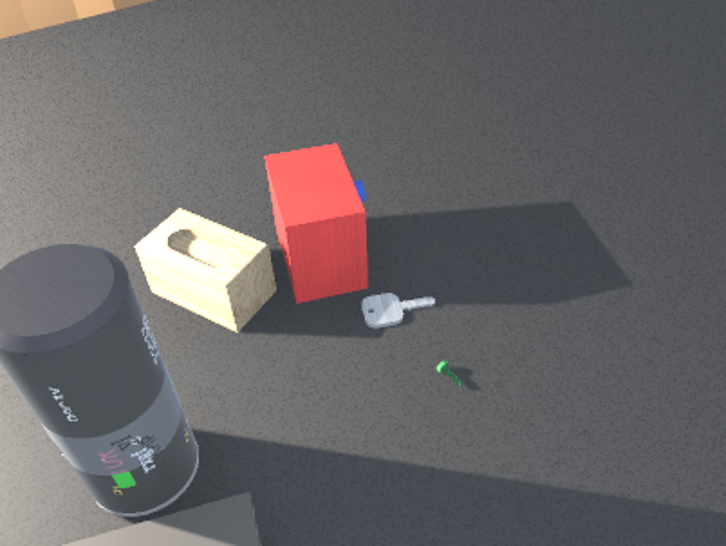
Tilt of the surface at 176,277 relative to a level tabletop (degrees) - 90°
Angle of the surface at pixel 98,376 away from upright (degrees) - 0°
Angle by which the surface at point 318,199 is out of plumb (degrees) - 90°
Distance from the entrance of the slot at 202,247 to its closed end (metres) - 0.006 metres
